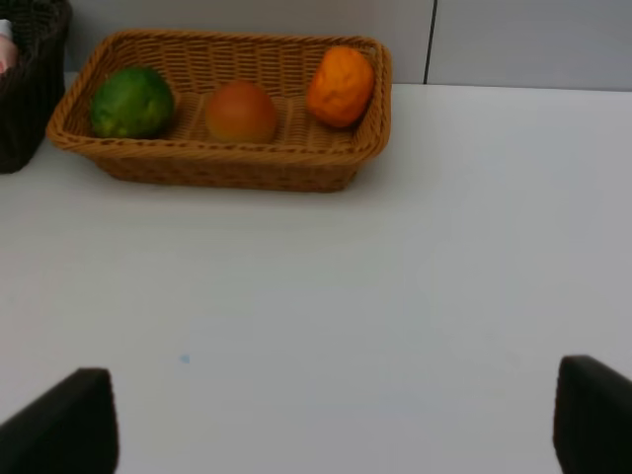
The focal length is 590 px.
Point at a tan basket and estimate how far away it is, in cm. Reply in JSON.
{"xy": [228, 166], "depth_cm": 52.1}
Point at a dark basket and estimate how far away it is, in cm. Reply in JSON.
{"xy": [31, 110], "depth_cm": 57.4}
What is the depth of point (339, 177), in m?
0.530
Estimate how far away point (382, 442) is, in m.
0.389
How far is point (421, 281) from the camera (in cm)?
48.3
